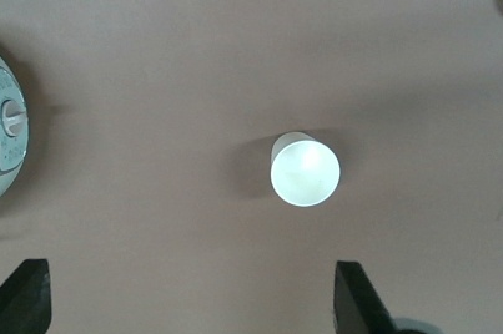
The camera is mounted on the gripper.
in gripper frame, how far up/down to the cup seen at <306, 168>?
down by 3.9 centimeters

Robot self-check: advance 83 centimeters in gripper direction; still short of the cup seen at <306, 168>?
no

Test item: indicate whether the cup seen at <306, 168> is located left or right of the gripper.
right

